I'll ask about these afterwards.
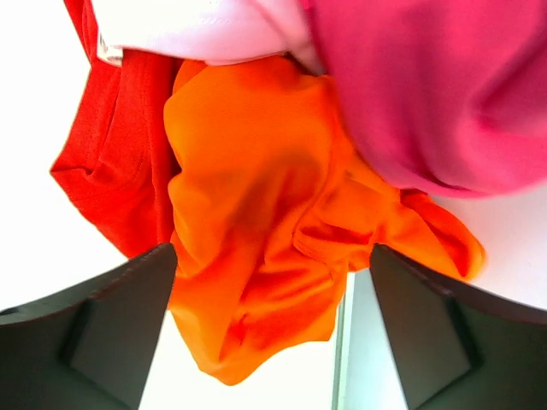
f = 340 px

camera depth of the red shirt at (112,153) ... 17.7 cm
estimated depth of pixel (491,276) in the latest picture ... 26.3 cm
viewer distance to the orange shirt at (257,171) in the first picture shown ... 14.4 cm
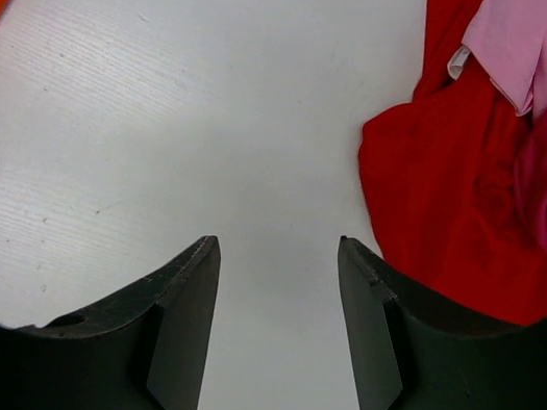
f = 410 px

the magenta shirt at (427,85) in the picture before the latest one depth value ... 11.2 cm
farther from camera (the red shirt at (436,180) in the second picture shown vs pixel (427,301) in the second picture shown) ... the red shirt at (436,180) in the second picture shown
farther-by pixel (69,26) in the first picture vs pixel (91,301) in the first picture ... 10.9 cm
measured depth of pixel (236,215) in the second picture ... 32.4 cm
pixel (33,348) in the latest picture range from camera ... 4.5 cm
